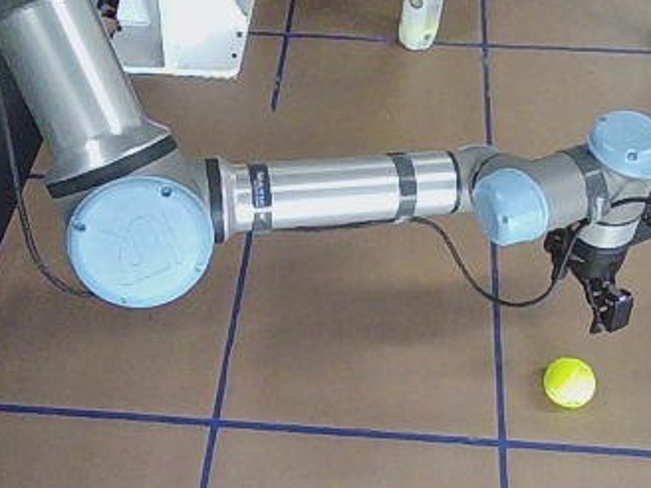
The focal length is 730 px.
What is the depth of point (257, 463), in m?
0.995
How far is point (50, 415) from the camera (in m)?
1.031
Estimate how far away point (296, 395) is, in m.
1.048
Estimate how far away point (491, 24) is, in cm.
150.4
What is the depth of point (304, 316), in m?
1.120
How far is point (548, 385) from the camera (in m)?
1.031
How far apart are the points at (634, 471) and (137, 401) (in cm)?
69.0
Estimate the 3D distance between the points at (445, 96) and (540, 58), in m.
0.220
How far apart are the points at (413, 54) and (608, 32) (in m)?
0.409
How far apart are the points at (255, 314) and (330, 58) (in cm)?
57.7
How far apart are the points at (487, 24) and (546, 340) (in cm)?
70.9
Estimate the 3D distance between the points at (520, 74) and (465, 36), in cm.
14.6
